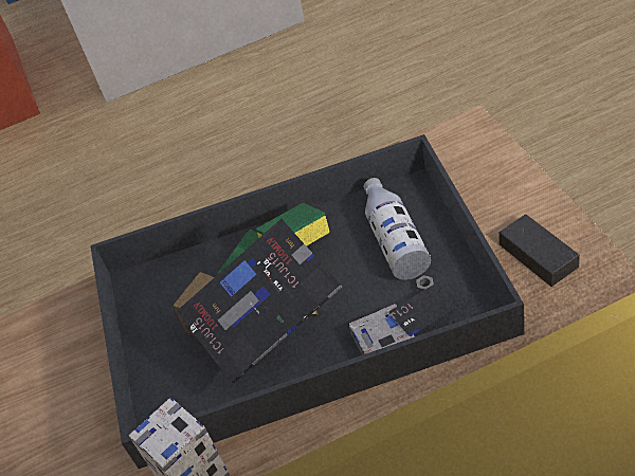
(1) What distance separates the surface at column 496, row 285 from the camera? Report lengths in m. Just the number.
Solution: 1.39
(2) What's the spatial distance between the bottle seen at column 395, row 232 and the book seen at column 258, row 300? Report lengths in m. Just the number.
Solution: 0.25
(3) How far apart are the block seen at column 539, row 250 and the card seen at column 421, row 310 in real space, point to point? Report lengths in m. Just the number.
Solution: 0.21
(4) From where this photo was taken, how far away is the block seen at column 539, row 250? Report lengths in m. Just the number.
Solution: 1.42
(5) How far is the bottle seen at column 395, row 232 from where the picture was taken? Report lengths in m. Just the number.
Solution: 1.45
